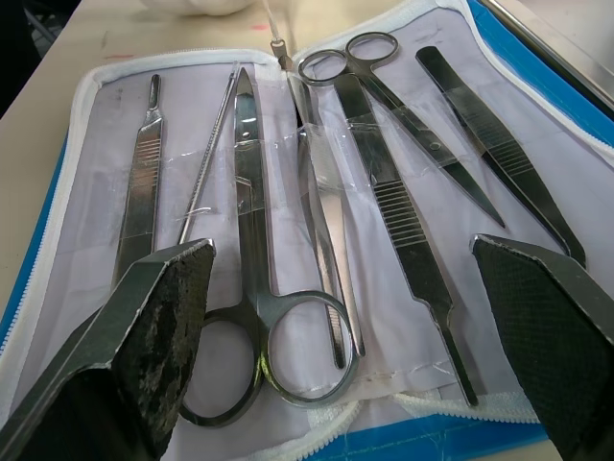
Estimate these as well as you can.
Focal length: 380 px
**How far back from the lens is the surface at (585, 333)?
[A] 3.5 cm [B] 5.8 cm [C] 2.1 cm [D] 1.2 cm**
[B] 5.8 cm

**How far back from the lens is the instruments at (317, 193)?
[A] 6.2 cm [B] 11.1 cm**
[B] 11.1 cm

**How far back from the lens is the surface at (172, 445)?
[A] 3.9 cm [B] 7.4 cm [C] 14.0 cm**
[B] 7.4 cm

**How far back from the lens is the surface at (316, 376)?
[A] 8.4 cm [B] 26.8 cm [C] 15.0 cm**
[A] 8.4 cm

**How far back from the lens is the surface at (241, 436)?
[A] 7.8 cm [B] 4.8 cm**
[A] 7.8 cm

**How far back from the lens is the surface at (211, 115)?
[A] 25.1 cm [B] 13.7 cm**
[B] 13.7 cm

